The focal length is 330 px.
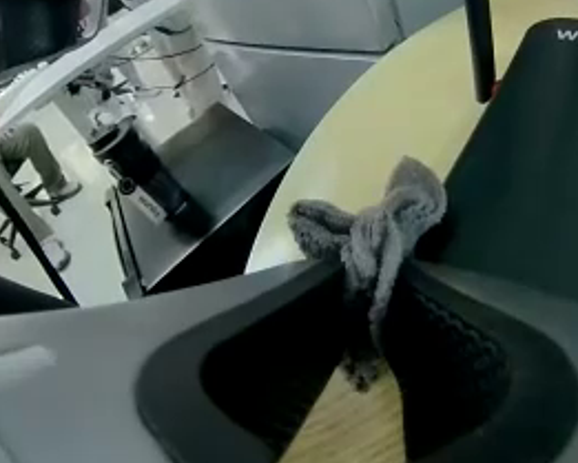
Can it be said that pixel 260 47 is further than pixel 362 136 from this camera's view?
Yes

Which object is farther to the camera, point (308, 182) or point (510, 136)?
point (308, 182)

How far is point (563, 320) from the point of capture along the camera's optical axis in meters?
0.064

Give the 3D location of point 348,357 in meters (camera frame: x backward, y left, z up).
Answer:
(-0.125, -0.020, -0.046)

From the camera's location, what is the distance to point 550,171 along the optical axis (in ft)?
0.310

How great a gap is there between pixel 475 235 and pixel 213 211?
538 millimetres

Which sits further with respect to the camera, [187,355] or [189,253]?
[189,253]

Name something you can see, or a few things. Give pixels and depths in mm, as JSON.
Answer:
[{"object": "round wooden table", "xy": [331, 162], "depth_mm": 214}, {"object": "small grey cloth", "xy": [373, 224], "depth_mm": 112}]

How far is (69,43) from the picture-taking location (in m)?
0.139

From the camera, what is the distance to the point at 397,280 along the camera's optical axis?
104 mm

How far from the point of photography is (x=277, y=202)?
21.6cm

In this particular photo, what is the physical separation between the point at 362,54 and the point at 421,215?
0.294m

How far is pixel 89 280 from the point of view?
1.618 m

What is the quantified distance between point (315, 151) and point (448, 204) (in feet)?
0.428

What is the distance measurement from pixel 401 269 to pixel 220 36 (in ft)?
1.968

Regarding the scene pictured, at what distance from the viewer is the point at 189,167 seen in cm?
72.0

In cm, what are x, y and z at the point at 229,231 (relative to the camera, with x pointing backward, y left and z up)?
(-58.9, 9.9, -0.2)

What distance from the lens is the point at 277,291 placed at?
94 millimetres
